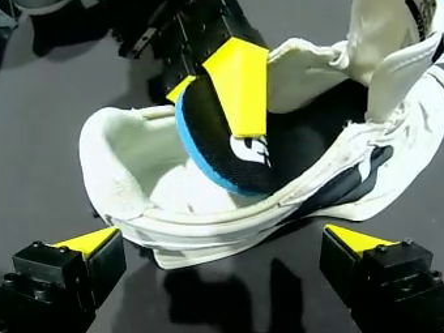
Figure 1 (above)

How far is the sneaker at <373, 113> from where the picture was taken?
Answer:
113 mm
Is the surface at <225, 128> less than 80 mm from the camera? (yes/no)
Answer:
No
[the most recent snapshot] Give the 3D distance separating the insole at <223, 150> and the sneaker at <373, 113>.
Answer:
72 mm
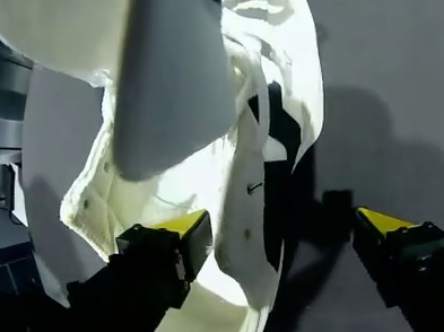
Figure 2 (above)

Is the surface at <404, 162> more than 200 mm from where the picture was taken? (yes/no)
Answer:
No
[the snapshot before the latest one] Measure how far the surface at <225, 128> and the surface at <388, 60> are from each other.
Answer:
70 mm
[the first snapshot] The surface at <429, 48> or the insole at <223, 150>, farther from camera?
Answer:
The insole at <223, 150>
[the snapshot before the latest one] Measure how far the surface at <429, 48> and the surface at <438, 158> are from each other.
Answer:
210 mm
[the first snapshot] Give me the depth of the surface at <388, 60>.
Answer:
80 mm
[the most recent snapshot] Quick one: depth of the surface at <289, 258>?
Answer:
172 mm
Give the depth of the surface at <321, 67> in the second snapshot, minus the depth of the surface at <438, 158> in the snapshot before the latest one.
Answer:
-61 mm
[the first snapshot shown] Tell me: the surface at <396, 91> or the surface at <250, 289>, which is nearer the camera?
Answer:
The surface at <396, 91>
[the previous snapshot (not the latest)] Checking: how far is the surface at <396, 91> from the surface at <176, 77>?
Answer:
101 mm
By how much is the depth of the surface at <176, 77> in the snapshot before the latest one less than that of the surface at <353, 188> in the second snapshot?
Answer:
26 mm
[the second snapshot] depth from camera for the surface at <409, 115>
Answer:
136 mm
